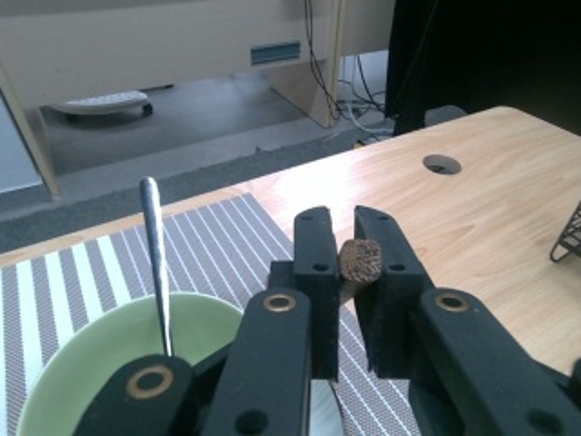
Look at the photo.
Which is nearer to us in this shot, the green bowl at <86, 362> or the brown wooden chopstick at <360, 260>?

the brown wooden chopstick

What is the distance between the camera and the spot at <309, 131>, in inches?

~72.6in

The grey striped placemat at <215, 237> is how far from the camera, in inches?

~15.4in

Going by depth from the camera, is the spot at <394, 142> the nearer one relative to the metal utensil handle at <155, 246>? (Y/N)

N

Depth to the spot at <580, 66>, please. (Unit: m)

~1.195m

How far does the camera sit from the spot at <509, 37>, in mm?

~1378mm

